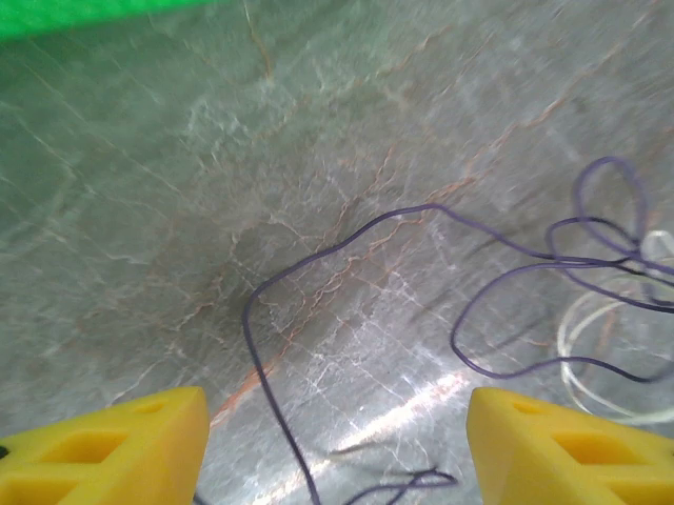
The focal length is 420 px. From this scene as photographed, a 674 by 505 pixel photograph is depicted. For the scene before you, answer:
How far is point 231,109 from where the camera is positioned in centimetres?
15.0

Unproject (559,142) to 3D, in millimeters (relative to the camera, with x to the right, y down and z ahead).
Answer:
(101, -49, 183)

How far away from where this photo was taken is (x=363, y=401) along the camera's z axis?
158mm

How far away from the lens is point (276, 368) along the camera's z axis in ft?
0.495

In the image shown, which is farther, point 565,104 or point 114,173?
point 565,104

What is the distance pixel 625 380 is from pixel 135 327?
20.8cm

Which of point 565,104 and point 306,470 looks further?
point 565,104

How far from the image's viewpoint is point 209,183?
0.148m

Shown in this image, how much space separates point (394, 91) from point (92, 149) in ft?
0.373

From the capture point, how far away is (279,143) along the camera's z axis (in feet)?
0.506

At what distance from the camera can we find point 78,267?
0.137m

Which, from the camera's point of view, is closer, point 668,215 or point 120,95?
point 120,95

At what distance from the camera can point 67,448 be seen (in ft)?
0.228

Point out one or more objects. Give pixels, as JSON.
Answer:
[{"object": "dark cable", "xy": [351, 239]}]

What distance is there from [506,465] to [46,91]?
169 millimetres

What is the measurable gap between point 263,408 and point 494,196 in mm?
126

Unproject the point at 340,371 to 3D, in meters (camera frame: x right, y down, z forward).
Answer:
(0.003, 0.045, 0.156)

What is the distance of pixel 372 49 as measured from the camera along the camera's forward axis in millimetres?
164
